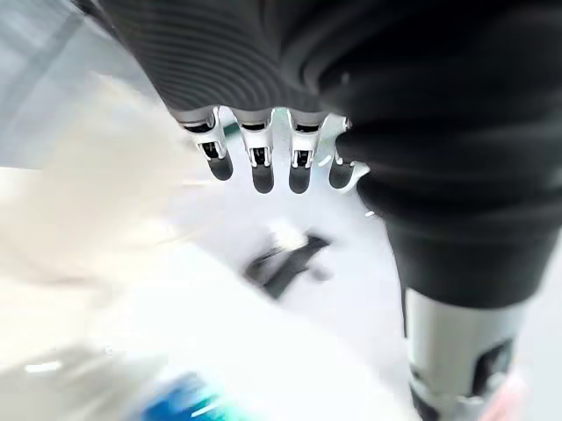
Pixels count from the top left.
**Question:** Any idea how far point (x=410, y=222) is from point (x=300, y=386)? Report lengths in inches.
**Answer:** 21.7 in

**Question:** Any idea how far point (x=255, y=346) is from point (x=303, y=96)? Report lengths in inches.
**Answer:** 19.3 in

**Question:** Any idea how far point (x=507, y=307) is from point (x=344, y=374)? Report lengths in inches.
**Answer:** 20.8 in

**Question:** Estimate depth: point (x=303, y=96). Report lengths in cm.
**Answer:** Point (x=303, y=96) sits about 8.3 cm away.

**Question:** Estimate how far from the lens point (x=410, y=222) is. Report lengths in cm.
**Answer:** Close to 6.1 cm.

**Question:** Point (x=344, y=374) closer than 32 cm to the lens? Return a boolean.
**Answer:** False

